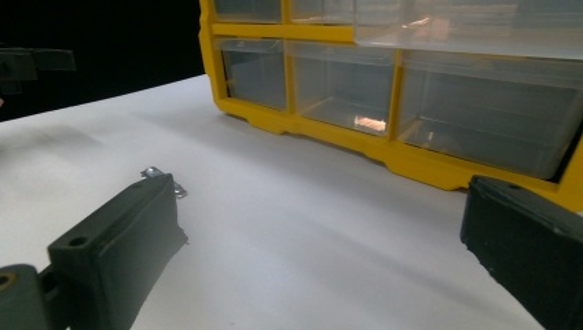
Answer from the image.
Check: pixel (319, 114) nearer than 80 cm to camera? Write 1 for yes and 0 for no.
1
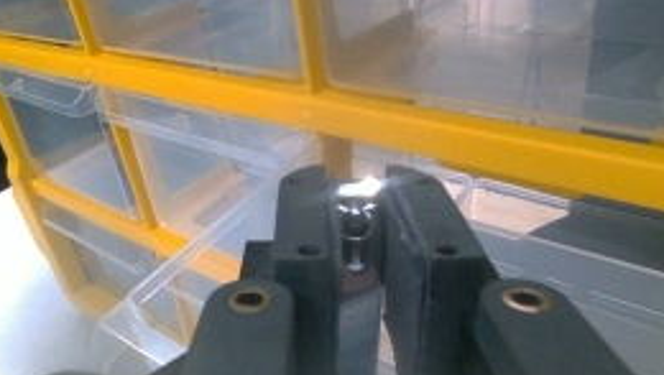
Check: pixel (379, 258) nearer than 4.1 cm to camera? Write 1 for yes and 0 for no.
0
